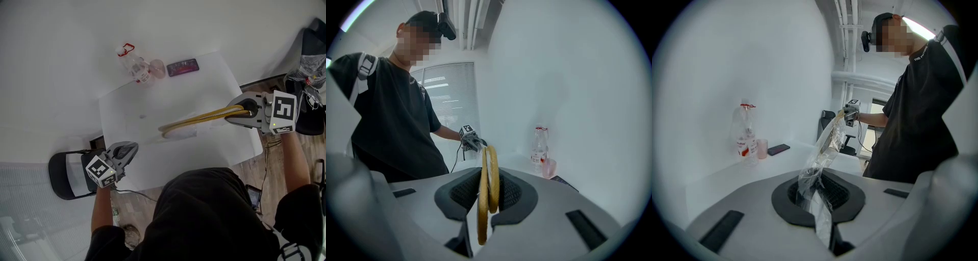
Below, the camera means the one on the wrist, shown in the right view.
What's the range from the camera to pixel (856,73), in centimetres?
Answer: 139.5
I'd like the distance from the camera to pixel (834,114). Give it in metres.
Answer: 1.704
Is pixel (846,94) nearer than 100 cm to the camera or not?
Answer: no
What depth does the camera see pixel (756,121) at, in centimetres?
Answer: 34.6
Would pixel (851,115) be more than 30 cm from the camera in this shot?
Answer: yes
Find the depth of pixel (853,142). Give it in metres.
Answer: 2.156
